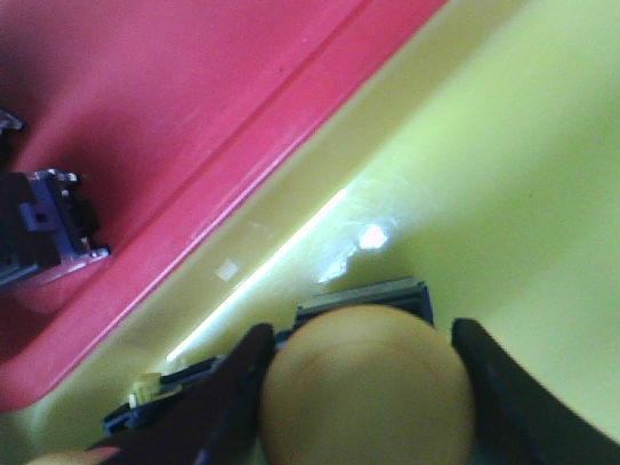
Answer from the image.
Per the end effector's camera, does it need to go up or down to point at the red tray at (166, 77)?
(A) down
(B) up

B

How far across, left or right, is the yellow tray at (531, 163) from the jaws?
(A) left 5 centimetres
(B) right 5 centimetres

B

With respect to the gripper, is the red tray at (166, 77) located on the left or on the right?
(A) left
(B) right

A

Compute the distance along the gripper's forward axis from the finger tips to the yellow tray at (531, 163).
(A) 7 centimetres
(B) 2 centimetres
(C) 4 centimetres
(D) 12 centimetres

A

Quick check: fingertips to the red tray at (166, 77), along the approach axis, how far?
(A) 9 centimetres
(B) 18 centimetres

A

